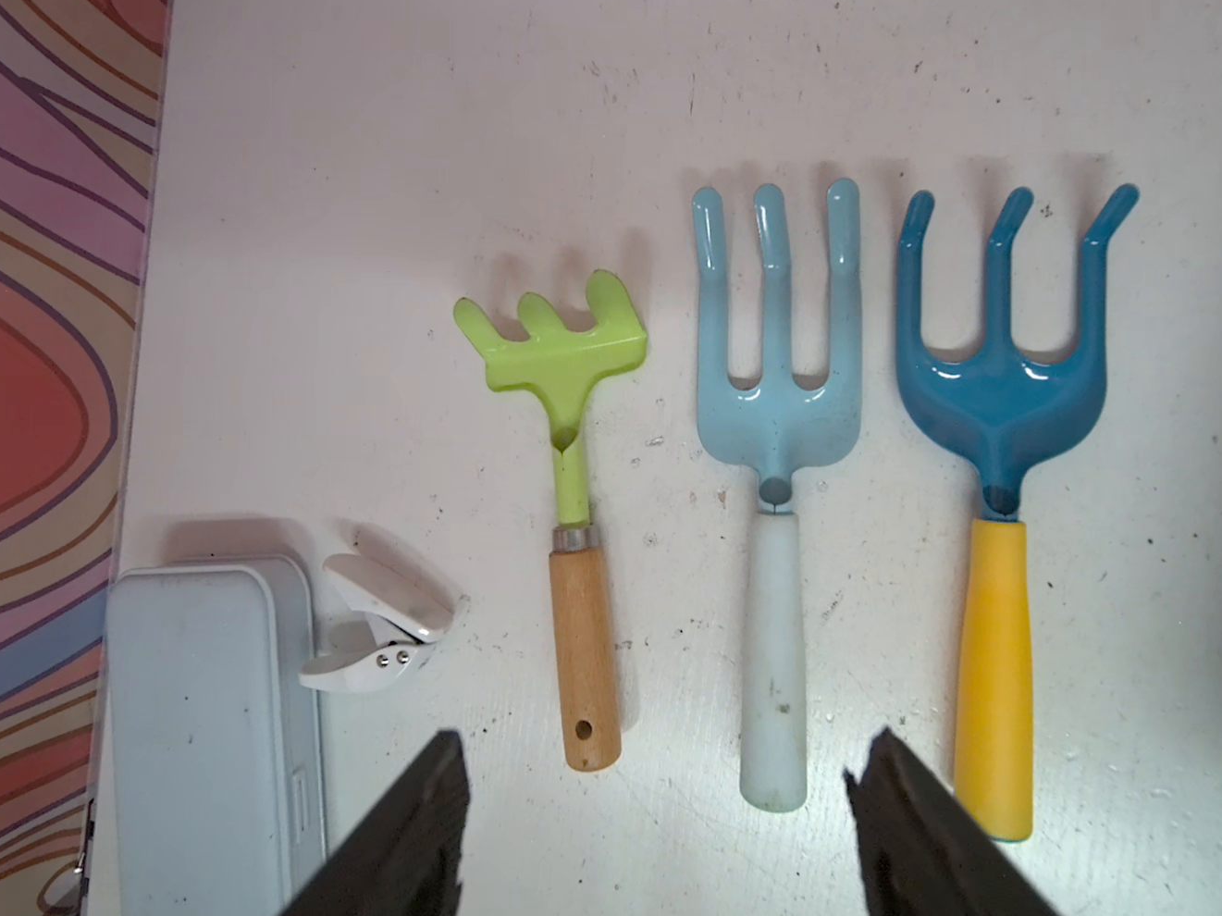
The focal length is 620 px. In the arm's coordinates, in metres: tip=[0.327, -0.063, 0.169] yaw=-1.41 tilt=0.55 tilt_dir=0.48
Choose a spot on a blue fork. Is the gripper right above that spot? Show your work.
Blue fork: at (777, 425)
Where the gripper would land: (734, 573)
Gap right in the picture ~ 0.018 m
Gap up in the picture ~ 0.056 m
Picture right, in the arm's axes = (cos(yaw), sin(yaw)) = (cos(-1.41), sin(-1.41)) = (0.160, -0.987)
Picture up, in the arm's axes = (-sin(yaw), cos(yaw)) = (0.987, 0.160)
Move = gap right * picture right + gap up * picture up = 0.018 * (0.160, -0.987) + 0.056 * (0.987, 0.160) = (0.058, -0.009) m
Goal = tip + move = (0.327, -0.063) + (0.058, -0.009) = (0.385, -0.072) m
Distance to move = sqrt(0.058**2 + (-0.009)**2) = 0.059 m
Lined up (within 0.02 m)? 0.059 >= 0.02, so no
